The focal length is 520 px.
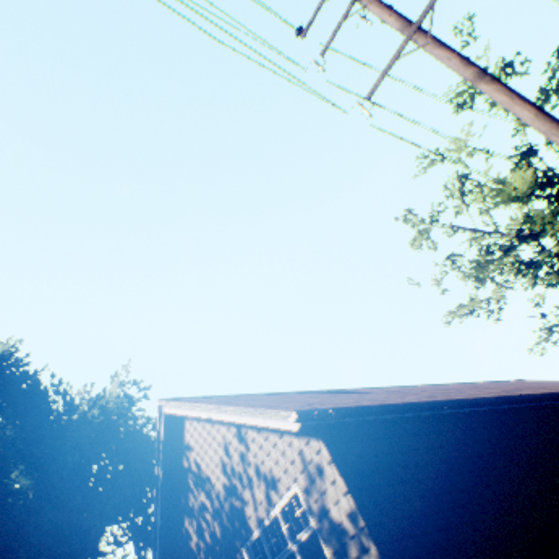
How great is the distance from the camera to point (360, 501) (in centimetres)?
801

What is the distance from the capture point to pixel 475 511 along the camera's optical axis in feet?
29.1

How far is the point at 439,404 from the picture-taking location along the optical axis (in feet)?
33.1

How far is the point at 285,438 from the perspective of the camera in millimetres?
9601

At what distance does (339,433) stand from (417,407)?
5.55ft

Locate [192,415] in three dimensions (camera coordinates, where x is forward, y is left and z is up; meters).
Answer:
(12.36, 2.19, -3.46)

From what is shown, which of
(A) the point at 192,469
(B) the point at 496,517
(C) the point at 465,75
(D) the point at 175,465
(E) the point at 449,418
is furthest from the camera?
(D) the point at 175,465

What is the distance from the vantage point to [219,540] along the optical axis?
38.1 ft

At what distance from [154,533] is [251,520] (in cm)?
538

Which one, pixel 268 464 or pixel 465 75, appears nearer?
pixel 465 75

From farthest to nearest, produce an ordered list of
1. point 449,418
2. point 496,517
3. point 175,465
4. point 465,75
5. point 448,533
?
1. point 175,465
2. point 449,418
3. point 496,517
4. point 448,533
5. point 465,75

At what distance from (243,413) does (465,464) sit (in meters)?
4.19

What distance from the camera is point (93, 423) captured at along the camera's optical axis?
90.9 feet

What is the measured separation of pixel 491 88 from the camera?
7.31m

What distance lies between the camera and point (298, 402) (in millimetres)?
11181

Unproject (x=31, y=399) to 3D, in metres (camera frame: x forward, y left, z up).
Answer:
(27.37, 14.22, -6.97)

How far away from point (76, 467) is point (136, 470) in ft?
11.7

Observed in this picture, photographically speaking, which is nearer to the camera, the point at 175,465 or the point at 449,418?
the point at 449,418

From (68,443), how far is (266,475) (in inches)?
975

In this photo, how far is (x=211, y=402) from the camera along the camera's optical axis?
40.0ft

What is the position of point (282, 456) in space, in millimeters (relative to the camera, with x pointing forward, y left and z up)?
(9645, -48, -3455)

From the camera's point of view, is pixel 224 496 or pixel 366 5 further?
pixel 224 496

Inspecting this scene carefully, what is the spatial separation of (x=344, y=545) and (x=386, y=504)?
37.1 inches
